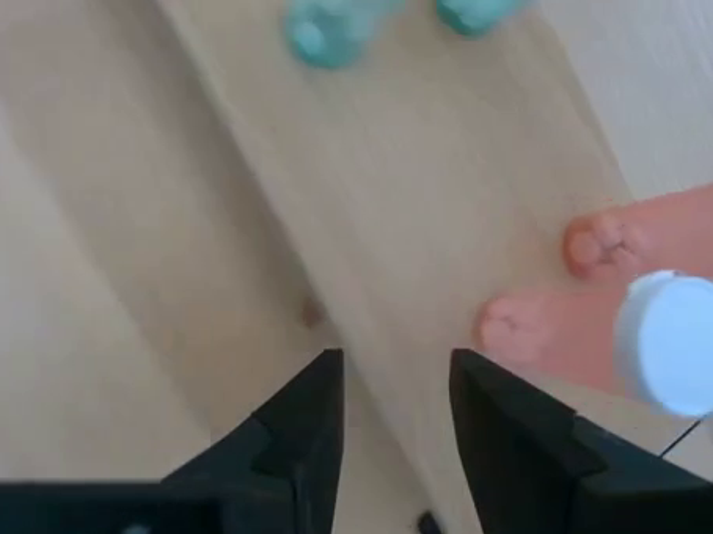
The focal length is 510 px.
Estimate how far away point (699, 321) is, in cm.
9.5
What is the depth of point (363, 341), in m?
0.138
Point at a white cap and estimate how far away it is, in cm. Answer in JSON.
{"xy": [680, 335], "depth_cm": 9.3}
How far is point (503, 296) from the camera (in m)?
0.152
